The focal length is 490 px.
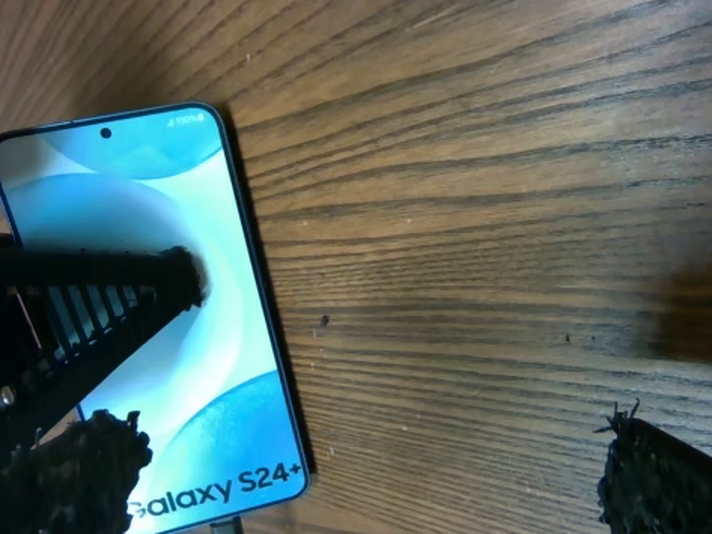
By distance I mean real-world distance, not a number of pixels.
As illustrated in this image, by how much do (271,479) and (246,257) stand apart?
92 millimetres

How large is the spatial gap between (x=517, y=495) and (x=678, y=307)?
0.076 metres

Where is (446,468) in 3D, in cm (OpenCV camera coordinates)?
(3.0, 6.6, 15.7)

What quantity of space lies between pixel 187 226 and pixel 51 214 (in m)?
0.044

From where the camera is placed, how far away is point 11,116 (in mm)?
287

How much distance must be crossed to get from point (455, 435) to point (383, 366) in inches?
1.23

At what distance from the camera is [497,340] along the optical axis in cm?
13.2

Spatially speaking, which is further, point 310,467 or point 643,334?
point 310,467

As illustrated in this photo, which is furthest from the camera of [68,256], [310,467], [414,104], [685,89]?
[310,467]

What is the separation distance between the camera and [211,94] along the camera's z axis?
0.174 m

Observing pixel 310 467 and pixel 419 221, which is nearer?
pixel 419 221

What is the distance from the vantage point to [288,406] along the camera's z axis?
0.192m

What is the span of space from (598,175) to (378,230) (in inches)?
2.48

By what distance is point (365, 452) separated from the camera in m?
0.180

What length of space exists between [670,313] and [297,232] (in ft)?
0.367

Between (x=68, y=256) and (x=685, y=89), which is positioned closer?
(x=685, y=89)

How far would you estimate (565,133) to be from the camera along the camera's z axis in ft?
0.346

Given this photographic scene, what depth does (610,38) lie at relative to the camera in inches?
3.74

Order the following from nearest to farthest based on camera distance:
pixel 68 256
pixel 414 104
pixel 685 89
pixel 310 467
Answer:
1. pixel 685 89
2. pixel 414 104
3. pixel 68 256
4. pixel 310 467

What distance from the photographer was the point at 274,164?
6.50 inches

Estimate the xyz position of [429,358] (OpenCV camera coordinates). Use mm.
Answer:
(23, 28, 148)

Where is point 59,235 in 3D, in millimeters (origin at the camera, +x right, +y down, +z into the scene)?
(-102, -11, 172)

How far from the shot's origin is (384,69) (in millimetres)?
129
